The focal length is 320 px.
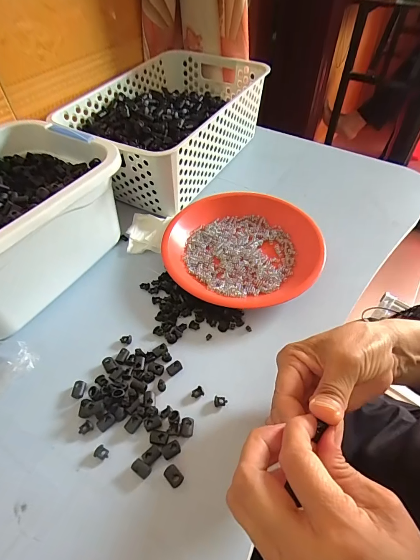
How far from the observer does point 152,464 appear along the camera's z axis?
261mm

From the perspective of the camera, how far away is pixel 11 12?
37.1 centimetres

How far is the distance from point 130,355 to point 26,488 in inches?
5.12

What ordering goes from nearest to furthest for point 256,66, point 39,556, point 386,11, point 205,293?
point 39,556 → point 205,293 → point 256,66 → point 386,11

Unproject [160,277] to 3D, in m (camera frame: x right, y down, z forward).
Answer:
(-0.060, -0.003, 0.392)

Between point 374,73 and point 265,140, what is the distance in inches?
40.60

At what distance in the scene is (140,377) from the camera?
31.1 centimetres

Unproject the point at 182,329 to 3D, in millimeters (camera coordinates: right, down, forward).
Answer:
(-30, 54, 347)

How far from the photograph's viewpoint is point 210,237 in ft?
1.41

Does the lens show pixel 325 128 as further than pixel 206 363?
Yes

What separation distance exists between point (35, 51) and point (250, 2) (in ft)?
3.85

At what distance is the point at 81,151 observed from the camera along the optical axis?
392 mm

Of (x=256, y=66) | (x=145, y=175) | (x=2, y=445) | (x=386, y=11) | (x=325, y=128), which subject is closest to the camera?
(x=2, y=445)

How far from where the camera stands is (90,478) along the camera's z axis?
0.26 m

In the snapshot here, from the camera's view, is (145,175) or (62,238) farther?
(145,175)

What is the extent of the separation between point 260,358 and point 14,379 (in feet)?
0.78

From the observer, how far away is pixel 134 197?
1.496 ft

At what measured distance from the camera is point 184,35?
0.55 metres

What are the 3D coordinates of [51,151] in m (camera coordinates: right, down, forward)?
(-0.206, -0.168, 0.418)

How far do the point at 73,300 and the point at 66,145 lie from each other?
194 mm

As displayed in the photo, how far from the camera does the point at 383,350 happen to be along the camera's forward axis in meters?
0.24

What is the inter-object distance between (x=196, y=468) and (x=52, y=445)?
12.4 cm
